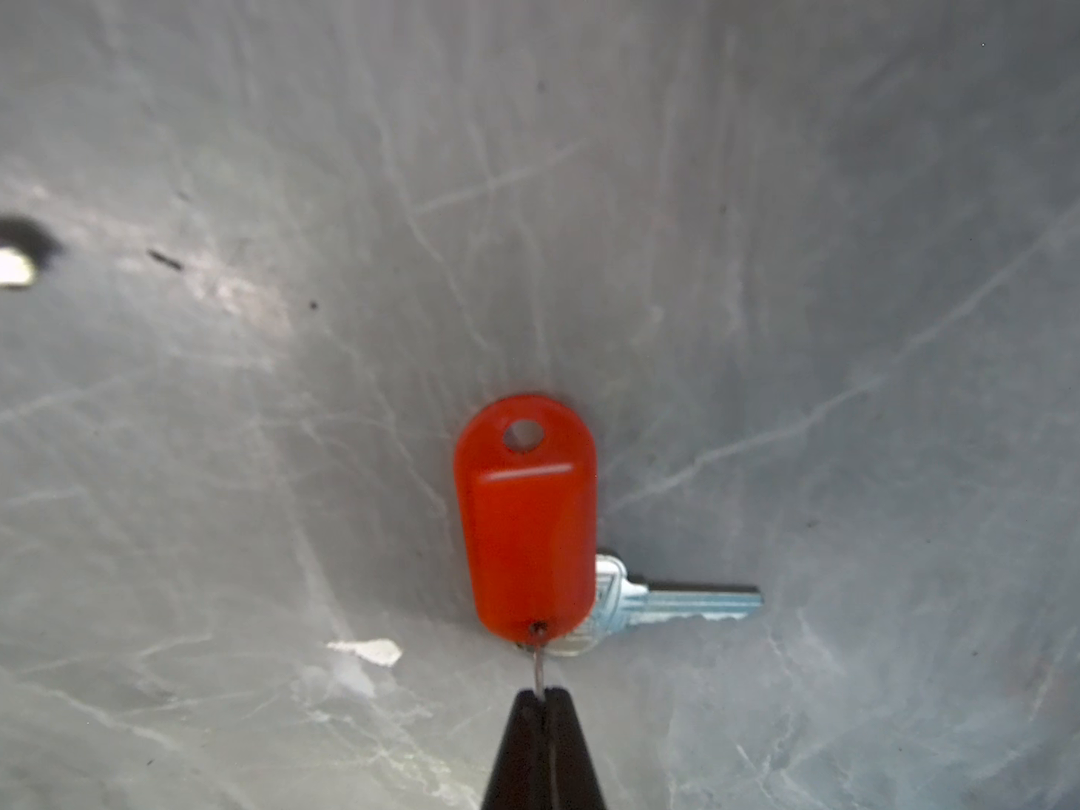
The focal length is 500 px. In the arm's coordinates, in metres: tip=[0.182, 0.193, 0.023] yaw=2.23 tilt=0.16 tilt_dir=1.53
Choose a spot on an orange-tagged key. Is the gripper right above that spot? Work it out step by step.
Orange-tagged key: pixel (525, 516)
Spot straight below the gripper: (529, 656)
Gap right in the image ~ -0.002 m
Gap up in the image ~ 0.040 m
Image right, in the arm's axes = (cos(yaw), sin(yaw)) = (cos(2.23), sin(2.23)) = (-0.612, 0.790)
Image up, in the arm's axes = (-sin(yaw), cos(yaw)) = (-0.790, -0.612)
Move = gap right * image right + gap up * image up = -0.002 * (-0.612, 0.790) + 0.040 * (-0.790, -0.612) = (-0.030, -0.026) m
Goal = tip + move = (0.182, 0.193) + (-0.030, -0.026) = (0.152, 0.167) m
Length of the move = sqrt((-0.030)**2 + (-0.026)**2) = 0.040 m
Lined up (within 0.02 m)? 0.040 >= 0.02, so no
